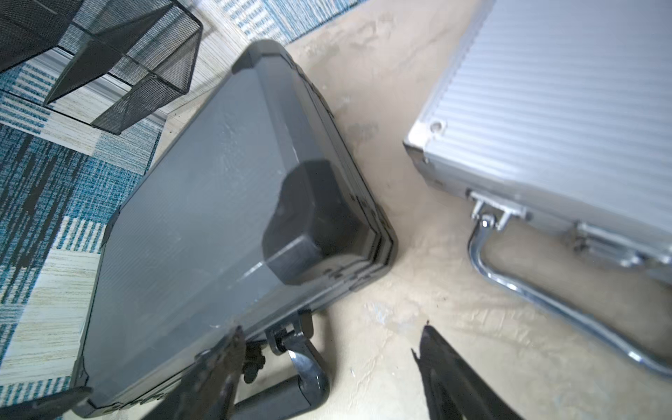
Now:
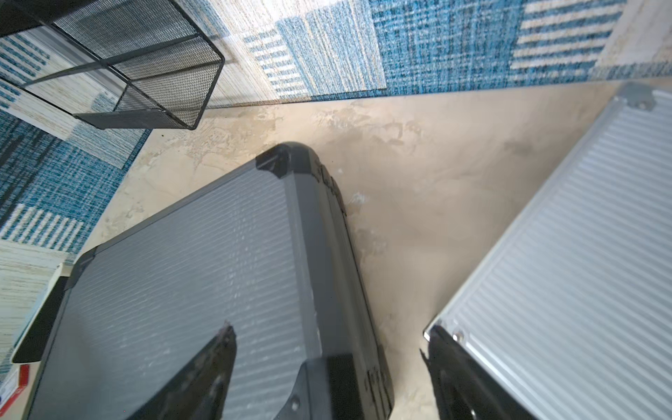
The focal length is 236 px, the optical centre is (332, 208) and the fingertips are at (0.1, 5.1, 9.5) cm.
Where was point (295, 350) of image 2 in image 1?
[277, 174]
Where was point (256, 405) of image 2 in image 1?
[250, 230]
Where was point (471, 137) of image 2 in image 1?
out of view
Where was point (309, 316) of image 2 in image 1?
[286, 143]
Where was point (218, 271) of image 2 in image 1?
[212, 164]
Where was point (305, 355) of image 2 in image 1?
[285, 172]
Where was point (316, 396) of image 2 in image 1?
[297, 192]
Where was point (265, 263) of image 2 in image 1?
[247, 132]
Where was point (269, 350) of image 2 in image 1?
[256, 187]
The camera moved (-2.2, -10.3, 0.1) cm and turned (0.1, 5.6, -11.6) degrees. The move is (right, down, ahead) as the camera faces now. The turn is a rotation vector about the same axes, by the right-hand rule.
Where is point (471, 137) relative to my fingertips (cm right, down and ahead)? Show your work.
Same point in image 1: out of view, so can't triangulate
Estimated depth ~ 25.1 cm
Right of the camera ~ 14.9 cm
Down from the camera ~ -7.0 cm
From the fingertips = (right, down, depth) - fingertips = (14.9, -7.0, 25.1) - (0.1, 5.1, 9.5) = (14.8, -12.1, 15.6) cm
Is that point where the fingertips would close? no
